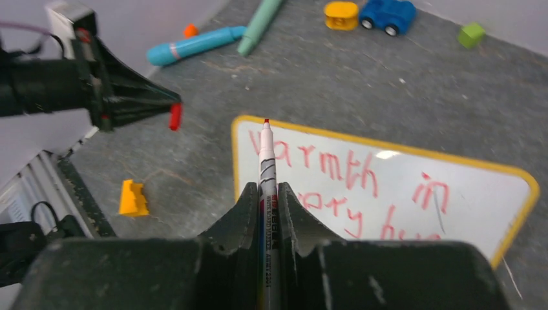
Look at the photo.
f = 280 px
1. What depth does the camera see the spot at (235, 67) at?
roughly 23.4 inches
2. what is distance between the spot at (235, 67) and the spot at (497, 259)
roughly 20.8 inches
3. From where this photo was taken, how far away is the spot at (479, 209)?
roughly 10.0 inches
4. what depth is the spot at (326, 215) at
roughly 13.2 inches
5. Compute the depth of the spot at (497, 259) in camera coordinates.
roughly 10.5 inches
